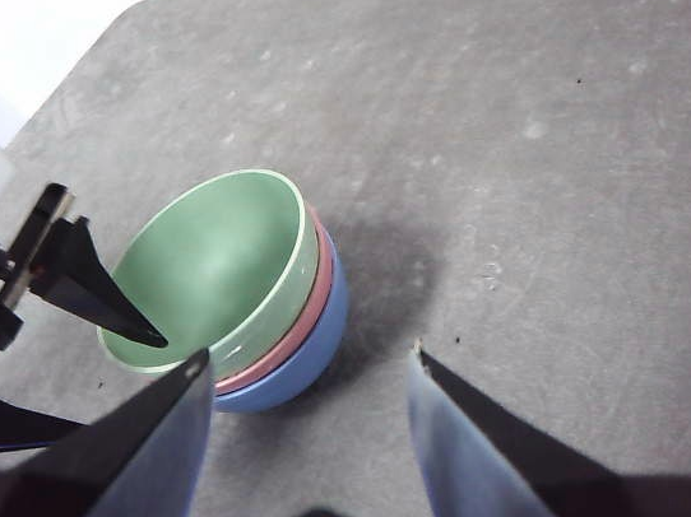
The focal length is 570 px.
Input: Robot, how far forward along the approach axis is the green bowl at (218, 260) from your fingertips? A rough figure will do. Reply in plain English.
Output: About 27 centimeters.
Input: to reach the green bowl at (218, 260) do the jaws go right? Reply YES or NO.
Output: NO
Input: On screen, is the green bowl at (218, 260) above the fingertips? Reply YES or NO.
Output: YES.
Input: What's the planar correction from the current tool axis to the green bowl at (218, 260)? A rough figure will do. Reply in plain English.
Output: Go 7 centimeters to the left and 8 centimeters down.
